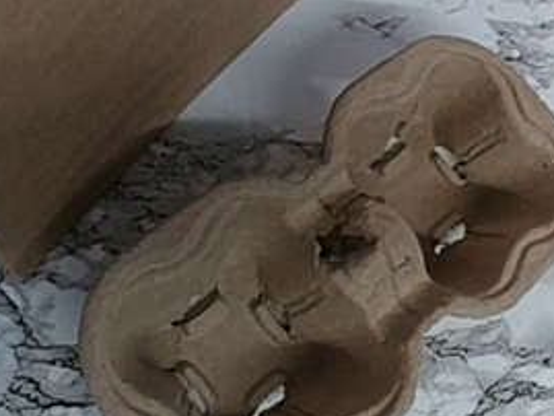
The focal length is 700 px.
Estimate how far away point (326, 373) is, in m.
0.26
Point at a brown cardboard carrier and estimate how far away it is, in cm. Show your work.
Location: (250, 338)
Edges: (264, 179), (415, 380)
Span in pixels = √((415 − 264)² + (380 − 179)²) = 251 px
Real span ≈ 8.7 cm
Depth = focal length × real span / span in pixels = 700 × 8.7 / 251 = 24.3 cm
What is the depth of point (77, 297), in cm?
24.1
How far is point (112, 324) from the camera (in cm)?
20.6
